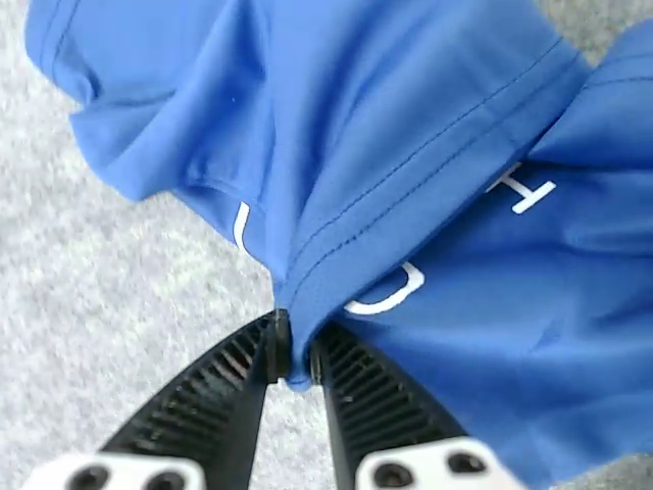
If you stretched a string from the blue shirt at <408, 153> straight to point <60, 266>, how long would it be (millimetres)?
Straight line: 165 mm.

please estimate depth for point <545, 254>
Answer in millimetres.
Estimated at 146 mm.

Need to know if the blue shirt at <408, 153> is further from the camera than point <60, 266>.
no

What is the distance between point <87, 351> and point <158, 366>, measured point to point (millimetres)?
Roughly 36 mm in a straight line.

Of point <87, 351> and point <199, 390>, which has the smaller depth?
It looks like point <199, 390> is nearer.

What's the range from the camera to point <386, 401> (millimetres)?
It's 93 mm away.

